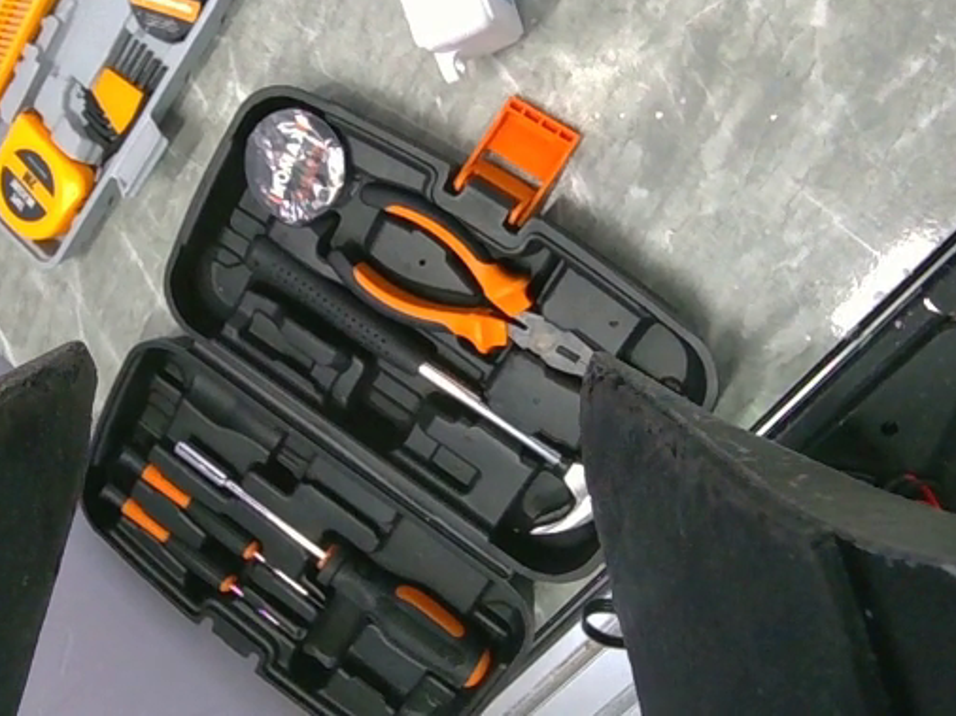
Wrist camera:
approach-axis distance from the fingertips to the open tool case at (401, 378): 13.6 cm
